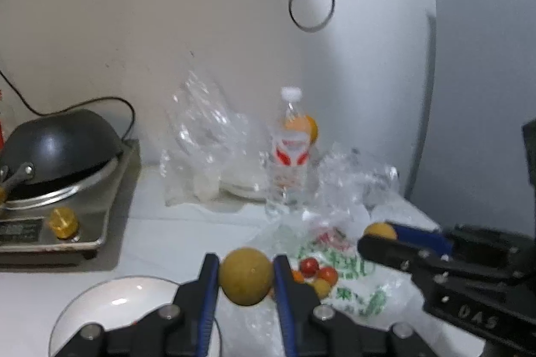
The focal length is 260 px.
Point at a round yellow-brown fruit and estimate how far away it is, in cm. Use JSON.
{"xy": [247, 273], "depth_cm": 10.6}
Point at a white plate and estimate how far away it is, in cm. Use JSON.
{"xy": [118, 302], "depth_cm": 26.1}
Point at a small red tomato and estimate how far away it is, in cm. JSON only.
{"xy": [309, 265], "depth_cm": 32.9}
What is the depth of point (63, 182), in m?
0.364
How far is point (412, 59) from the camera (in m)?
0.700
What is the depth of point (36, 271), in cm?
29.6
